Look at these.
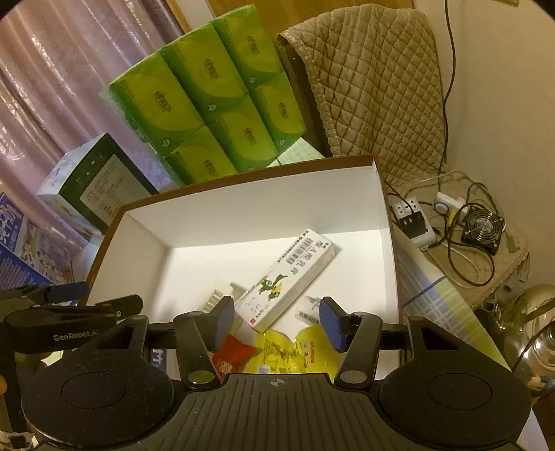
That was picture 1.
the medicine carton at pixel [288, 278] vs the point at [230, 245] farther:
the point at [230, 245]
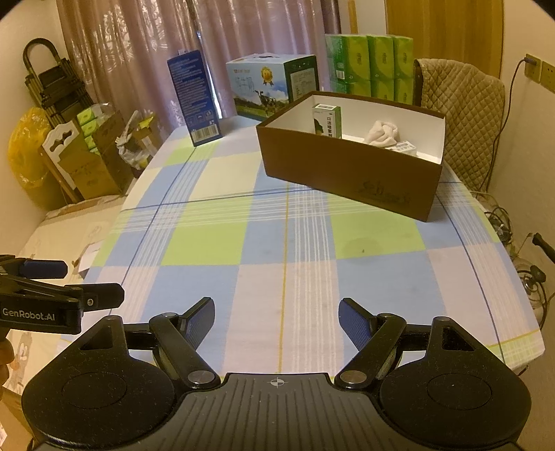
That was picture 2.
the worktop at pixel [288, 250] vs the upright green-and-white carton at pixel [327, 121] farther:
the upright green-and-white carton
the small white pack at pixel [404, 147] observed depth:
20.0 inches
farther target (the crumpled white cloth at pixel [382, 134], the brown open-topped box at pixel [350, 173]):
the crumpled white cloth
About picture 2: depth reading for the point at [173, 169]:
25.2 inches
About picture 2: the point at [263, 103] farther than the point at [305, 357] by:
16.0 inches
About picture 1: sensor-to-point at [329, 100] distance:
18.4 inches
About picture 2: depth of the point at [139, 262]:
17.0 inches
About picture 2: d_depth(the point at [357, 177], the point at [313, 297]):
3.1 inches
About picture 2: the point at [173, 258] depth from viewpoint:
16.8 inches
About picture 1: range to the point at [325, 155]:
21.9 inches
